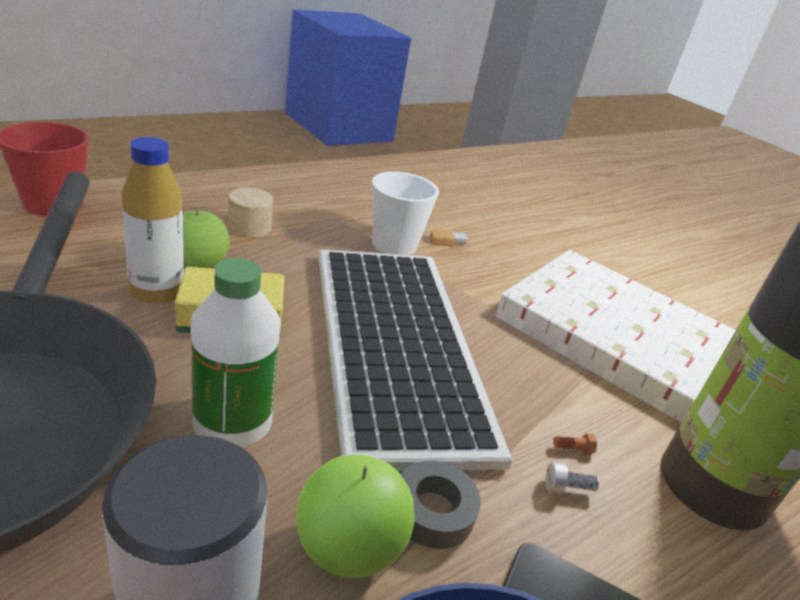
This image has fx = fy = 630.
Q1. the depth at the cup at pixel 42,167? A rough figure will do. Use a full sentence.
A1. The camera sees the cup at pixel 42,167 at a depth of 25 in.

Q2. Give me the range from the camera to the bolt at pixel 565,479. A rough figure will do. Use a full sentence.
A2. In camera coordinates, the bolt at pixel 565,479 has a depth of 18 in.

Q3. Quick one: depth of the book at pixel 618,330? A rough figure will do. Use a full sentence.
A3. The camera is separated from the book at pixel 618,330 by 25 in.

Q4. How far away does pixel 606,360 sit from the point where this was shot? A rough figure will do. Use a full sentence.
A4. The image puts pixel 606,360 at a depth of 24 in.

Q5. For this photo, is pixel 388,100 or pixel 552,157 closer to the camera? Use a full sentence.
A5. Of pixel 388,100 and pixel 552,157, the one in front from the camera's view is pixel 552,157.

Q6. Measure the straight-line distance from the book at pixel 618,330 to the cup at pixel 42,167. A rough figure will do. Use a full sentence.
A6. The real-world distance between the book at pixel 618,330 and the cup at pixel 42,167 is approximately 24 in.

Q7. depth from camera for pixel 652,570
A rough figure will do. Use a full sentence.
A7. From where the picture was taken, pixel 652,570 is about 17 in away.

